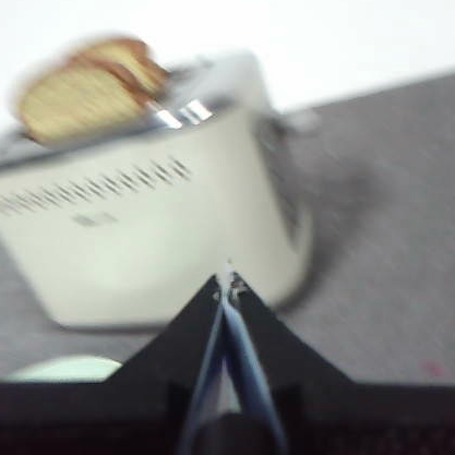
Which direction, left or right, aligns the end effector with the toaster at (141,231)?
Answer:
Looks like left.
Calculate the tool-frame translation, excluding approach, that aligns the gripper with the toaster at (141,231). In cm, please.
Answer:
Go 6.1cm to the left and 8.5cm down.
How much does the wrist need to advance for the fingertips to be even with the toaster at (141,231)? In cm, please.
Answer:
The toaster at (141,231) is 20.9cm ahead.
